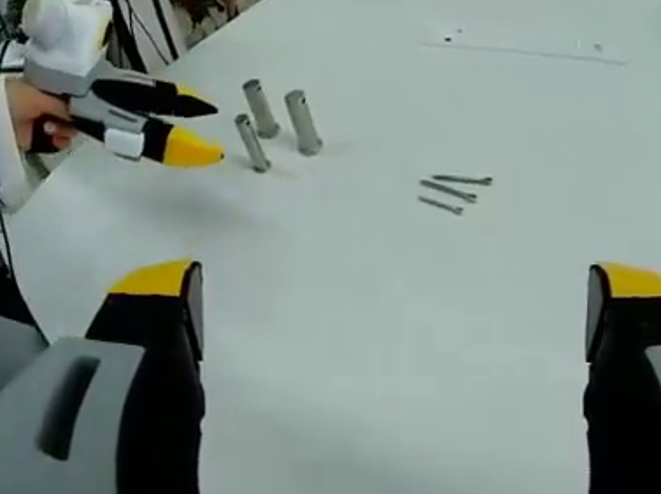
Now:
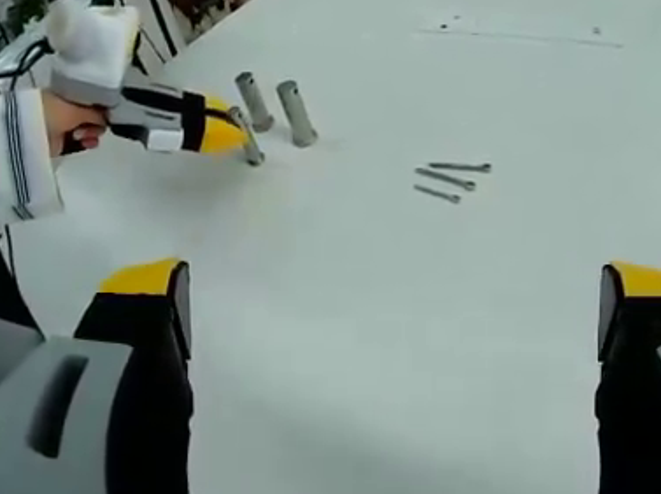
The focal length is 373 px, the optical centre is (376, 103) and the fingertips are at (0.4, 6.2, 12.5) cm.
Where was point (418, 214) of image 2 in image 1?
[421, 225]
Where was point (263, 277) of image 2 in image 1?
[269, 283]
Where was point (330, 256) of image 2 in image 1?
[335, 264]
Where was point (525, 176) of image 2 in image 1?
[525, 189]
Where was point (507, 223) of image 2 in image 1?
[507, 235]
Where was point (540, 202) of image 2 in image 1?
[539, 215]
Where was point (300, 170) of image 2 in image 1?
[306, 178]
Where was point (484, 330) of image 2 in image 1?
[483, 338]
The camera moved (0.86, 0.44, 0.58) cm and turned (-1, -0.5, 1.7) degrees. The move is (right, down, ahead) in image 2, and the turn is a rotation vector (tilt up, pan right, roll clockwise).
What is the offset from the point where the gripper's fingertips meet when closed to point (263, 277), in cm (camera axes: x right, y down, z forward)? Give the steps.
Match in image 1: (269, 283)
Lens distortion: large, but it mostly cancels out here
With the camera's turn undone = (269, 283) rotated by (1, 0.5, -1.7) degrees = (279, 278)
Shift in x = 279 - 263 = 16 px
Pixels from centre = 279 - 376 = -97 px
Depth = (focal length × move right - pixels from centre × move ahead) / shift = (373 × 0.86 - (-97) × 0.58) / 16 = (320.78 - (-56.26)) / 16 = 377.04 / 16 = 23.6 cm
Right of the camera ≈ -8.0 cm
Down from the camera ≈ 12.4 cm
Offset = (right, down, depth) - fingertips = (-8.0, 12.4, 23.6) - (0.4, 6.2, 12.5) = (-8.4, 6.2, 11.1) cm
Between the fingers? no
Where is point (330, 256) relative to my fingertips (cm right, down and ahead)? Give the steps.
Match in image 1: (335, 264)
Lens distortion: too large to triangulate
Depth by eye ≈ 25.4 cm
Right of the camera ≈ -3.3 cm
Down from the camera ≈ 11.1 cm
Offset = (right, down, depth) - fingertips = (-3.3, 11.1, 25.4) - (0.4, 6.2, 12.5) = (-3.7, 4.9, 12.9) cm
Between the fingers? no
